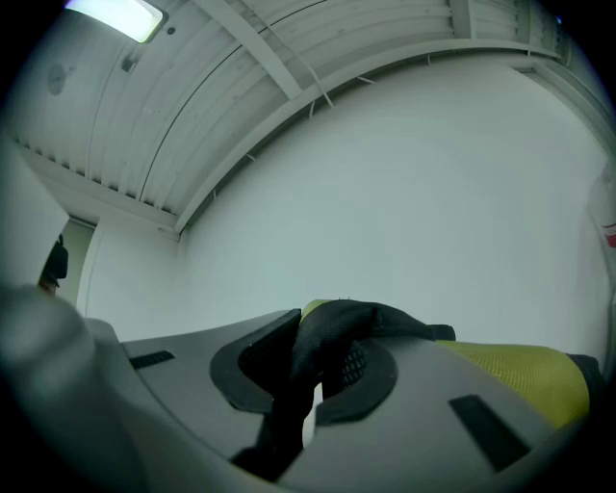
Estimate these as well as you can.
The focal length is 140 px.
the spot at [422, 151] camera range (inches): 17.3
the spot at [267, 129] depth from viewpoint (inches): 34.9
far object the spot at [389, 118] vs the spot at [215, 194]: spot at [215, 194]
